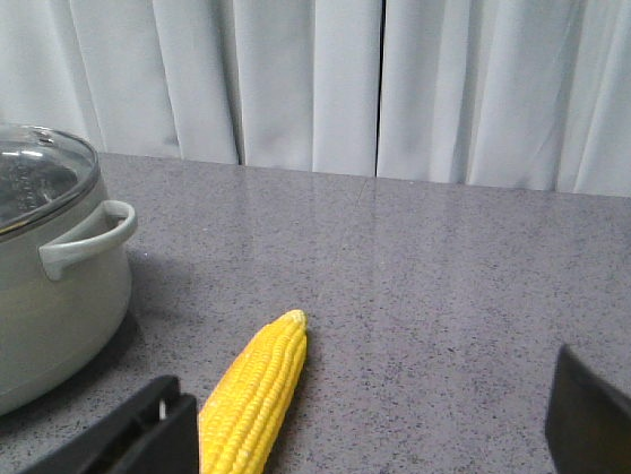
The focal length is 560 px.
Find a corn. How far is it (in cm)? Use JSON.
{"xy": [242, 413], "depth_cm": 33.4}
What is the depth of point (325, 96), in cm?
73.7
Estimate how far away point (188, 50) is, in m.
0.730
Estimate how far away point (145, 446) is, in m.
0.094
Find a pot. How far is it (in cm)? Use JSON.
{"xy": [63, 263], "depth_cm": 34.8}
